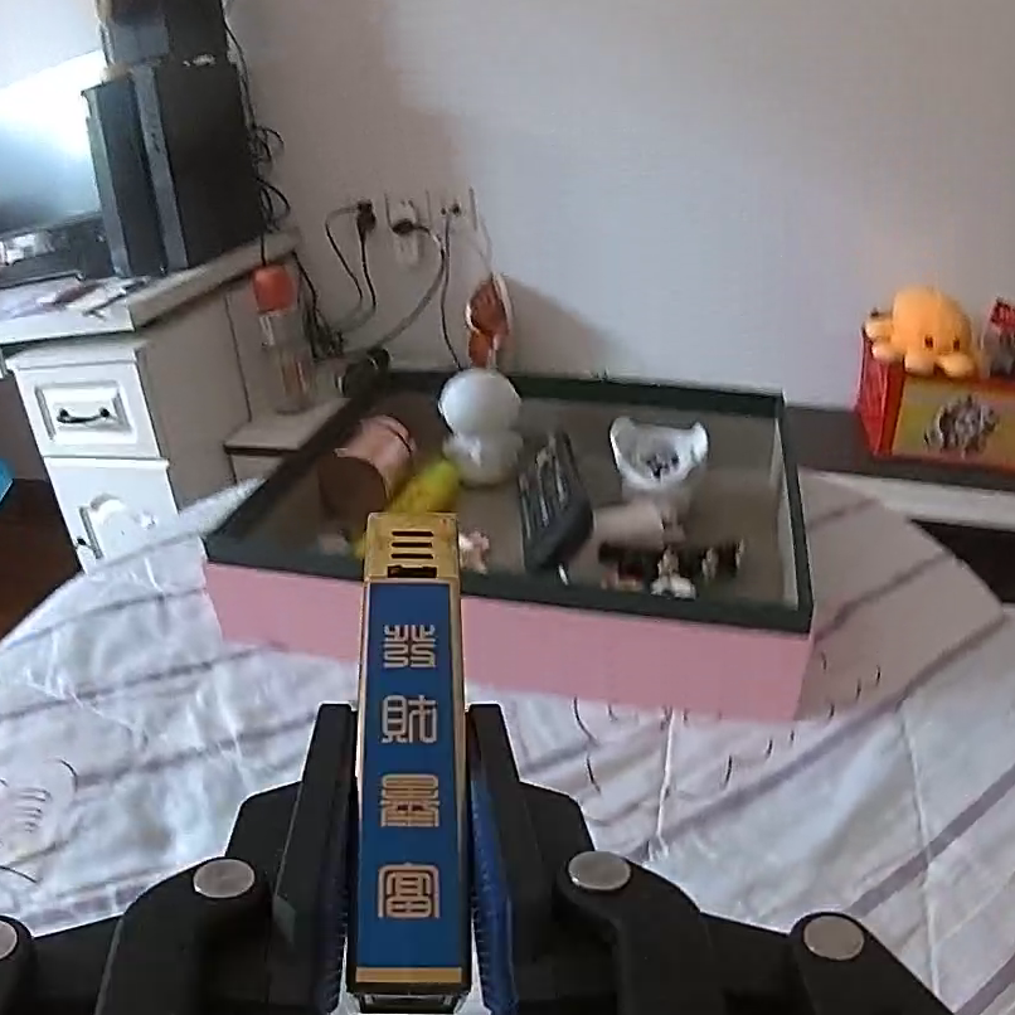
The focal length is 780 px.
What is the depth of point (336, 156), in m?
1.371
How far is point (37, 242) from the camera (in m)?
1.591
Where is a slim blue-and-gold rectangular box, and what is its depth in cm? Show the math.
Position in the image: (409, 770)
Opposite edges: (359, 765), (466, 765)
Size in the image = 466 - 359 = 107 px
Physical size ~ 1.4 cm
Depth = focal length * physical size / size in the image = 780 * 1.4 / 107 = 10.2 cm
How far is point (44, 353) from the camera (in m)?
1.151
